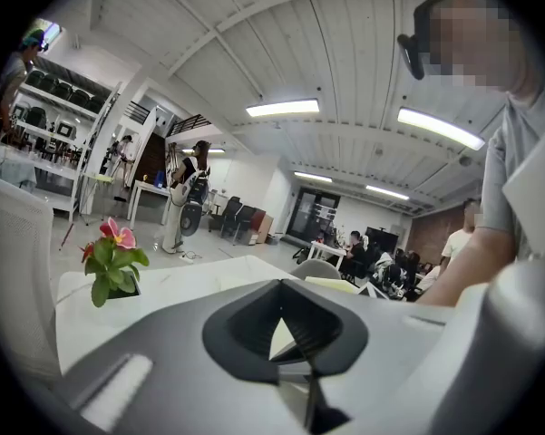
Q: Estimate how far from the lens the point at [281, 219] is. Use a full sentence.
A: The point at [281, 219] has a depth from the camera of 5.14 m.
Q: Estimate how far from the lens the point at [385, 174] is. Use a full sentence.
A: The point at [385, 174] has a depth from the camera of 2.82 m.
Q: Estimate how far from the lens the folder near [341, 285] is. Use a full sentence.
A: The folder near [341, 285] has a depth from the camera of 0.47 m.
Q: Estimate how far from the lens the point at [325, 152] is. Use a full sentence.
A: The point at [325, 152] has a depth from the camera of 3.14 m.
